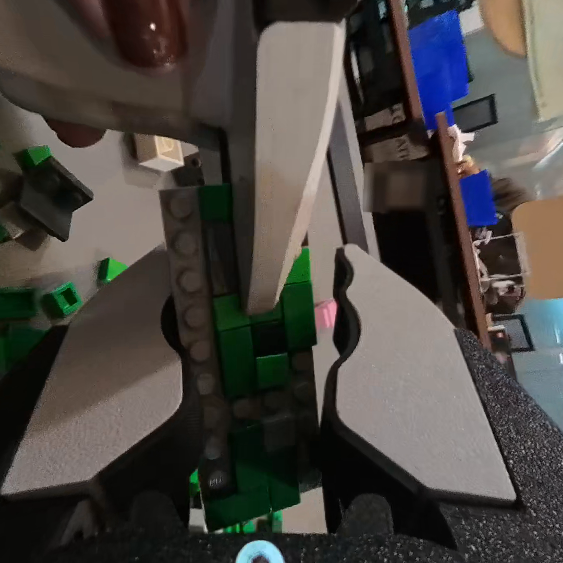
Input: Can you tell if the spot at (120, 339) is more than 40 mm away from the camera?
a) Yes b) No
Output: a) Yes
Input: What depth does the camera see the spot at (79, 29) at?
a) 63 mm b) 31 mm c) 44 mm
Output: a) 63 mm
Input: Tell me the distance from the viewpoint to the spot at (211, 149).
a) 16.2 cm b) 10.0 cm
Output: b) 10.0 cm
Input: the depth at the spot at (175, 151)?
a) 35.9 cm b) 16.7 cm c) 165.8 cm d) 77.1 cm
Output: b) 16.7 cm
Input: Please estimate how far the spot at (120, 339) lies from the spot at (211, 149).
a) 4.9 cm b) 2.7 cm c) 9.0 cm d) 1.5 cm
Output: a) 4.9 cm
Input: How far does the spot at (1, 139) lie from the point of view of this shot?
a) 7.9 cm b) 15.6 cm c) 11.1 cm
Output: c) 11.1 cm
